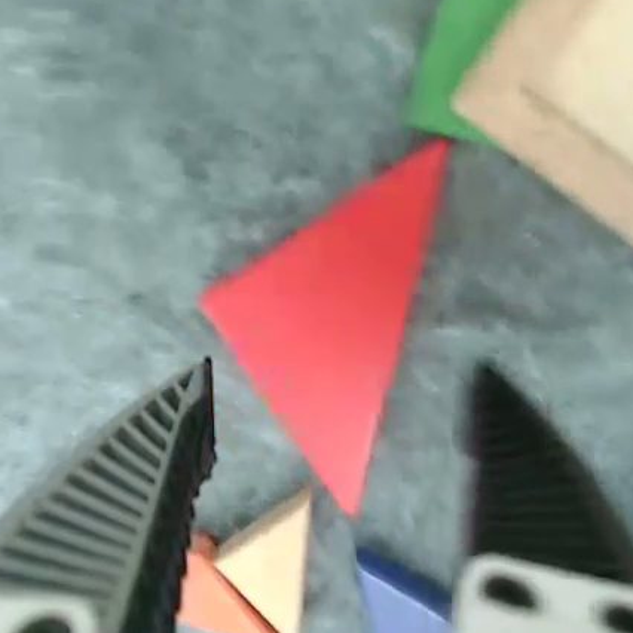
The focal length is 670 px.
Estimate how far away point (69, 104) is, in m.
0.17
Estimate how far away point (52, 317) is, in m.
0.18
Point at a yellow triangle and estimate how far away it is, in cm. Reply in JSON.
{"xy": [260, 560], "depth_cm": 17.8}
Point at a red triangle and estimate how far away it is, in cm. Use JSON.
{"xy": [312, 317], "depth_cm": 16.0}
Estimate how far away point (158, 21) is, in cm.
15.7
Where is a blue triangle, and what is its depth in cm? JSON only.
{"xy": [409, 609], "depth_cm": 17.7}
